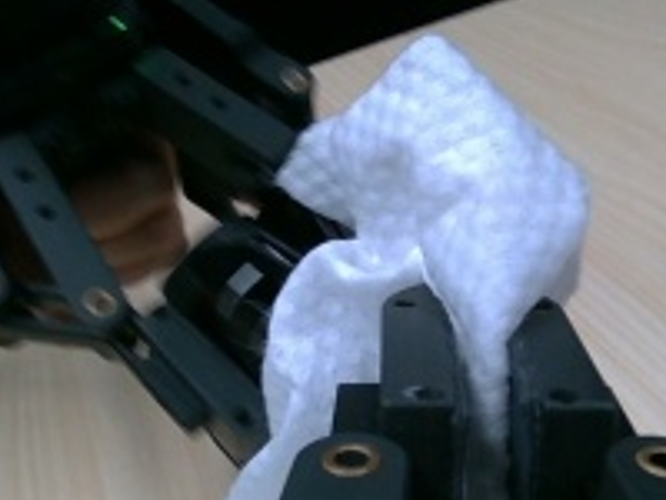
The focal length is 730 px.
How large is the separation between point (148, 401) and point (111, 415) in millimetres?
15

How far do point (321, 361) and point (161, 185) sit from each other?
11.0 centimetres

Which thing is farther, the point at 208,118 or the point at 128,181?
the point at 128,181

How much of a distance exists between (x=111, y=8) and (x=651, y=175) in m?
0.268

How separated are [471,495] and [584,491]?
1.9cm

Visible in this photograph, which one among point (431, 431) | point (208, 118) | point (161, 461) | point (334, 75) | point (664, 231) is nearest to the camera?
point (431, 431)

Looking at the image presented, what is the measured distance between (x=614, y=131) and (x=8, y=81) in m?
0.314

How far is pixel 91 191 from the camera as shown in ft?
0.621

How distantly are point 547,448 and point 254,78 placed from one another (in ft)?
0.416

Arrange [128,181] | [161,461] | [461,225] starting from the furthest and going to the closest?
[161,461]
[128,181]
[461,225]

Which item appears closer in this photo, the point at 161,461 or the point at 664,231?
the point at 161,461

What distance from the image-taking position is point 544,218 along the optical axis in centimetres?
9.3

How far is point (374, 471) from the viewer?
6.6 centimetres

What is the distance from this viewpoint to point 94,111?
0.558 ft

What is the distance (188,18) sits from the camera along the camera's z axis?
0.177 metres

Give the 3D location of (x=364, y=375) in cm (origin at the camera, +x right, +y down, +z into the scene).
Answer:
(0.5, 1.8, 10.1)

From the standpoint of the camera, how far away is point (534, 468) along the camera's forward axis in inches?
2.85

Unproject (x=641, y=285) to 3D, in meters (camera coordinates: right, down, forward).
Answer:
(0.125, 0.014, 0.284)

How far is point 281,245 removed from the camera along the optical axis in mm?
145

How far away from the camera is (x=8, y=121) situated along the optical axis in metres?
0.159

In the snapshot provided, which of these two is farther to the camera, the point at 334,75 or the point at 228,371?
the point at 334,75

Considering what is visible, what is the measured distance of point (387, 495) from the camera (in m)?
0.062

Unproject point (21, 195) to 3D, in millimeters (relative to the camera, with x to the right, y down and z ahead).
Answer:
(-62, -11, 151)
